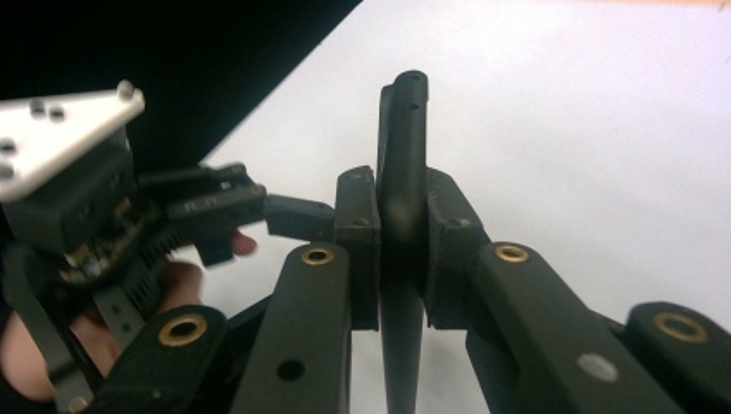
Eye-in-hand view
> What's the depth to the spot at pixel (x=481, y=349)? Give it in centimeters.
Roughly 7.3 centimeters
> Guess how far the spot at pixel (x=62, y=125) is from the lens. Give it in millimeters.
Roughly 133 millimeters
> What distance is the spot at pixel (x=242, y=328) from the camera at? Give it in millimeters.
Roughly 66 millimeters
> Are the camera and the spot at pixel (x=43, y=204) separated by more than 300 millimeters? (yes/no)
No
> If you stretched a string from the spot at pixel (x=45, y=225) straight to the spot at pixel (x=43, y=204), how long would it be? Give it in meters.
Roughly 0.008 meters
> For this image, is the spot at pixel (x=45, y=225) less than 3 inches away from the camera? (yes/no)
No
